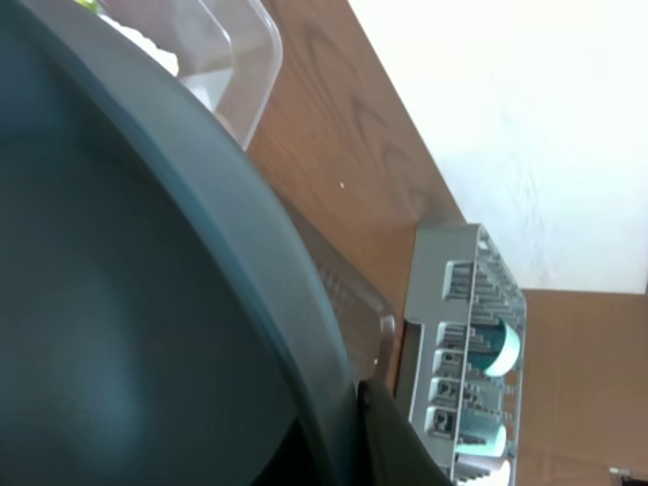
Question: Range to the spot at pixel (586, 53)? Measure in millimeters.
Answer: 506

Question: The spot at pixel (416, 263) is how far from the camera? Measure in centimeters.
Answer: 69.1

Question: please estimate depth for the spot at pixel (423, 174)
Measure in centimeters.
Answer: 73.9

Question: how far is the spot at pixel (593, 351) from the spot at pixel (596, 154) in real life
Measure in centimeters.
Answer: 61.1

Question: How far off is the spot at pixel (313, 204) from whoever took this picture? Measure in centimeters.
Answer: 47.5

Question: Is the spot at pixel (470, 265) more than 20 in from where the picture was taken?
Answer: yes

